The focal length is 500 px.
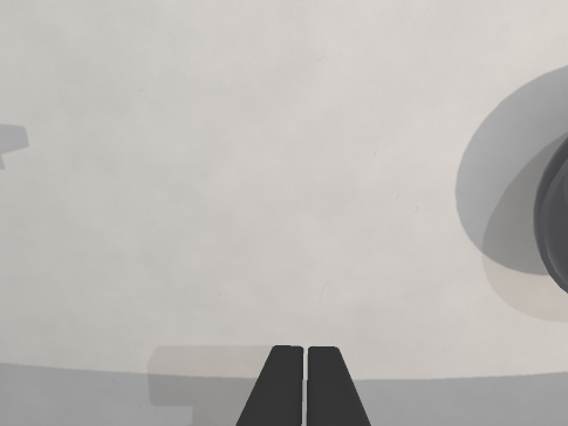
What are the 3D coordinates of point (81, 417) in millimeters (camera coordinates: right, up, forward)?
(-137, -139, 345)

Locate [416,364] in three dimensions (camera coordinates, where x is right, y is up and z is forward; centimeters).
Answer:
(8.1, -9.3, 30.2)

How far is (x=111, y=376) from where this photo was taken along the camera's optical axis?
1.061 feet

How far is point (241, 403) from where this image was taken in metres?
0.33

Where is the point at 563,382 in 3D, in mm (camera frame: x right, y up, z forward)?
(174, -105, 301)

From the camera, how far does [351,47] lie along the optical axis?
21.4cm

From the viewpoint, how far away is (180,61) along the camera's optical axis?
0.730 ft

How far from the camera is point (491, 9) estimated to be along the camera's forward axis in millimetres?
202

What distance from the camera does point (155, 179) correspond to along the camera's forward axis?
0.25m

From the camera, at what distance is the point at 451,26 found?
0.21 metres

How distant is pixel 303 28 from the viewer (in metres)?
0.21

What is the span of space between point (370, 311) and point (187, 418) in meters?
0.15

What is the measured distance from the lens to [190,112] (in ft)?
0.77

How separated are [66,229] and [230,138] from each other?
10.6cm

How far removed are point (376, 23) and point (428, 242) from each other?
115 mm

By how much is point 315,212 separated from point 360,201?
0.92 inches
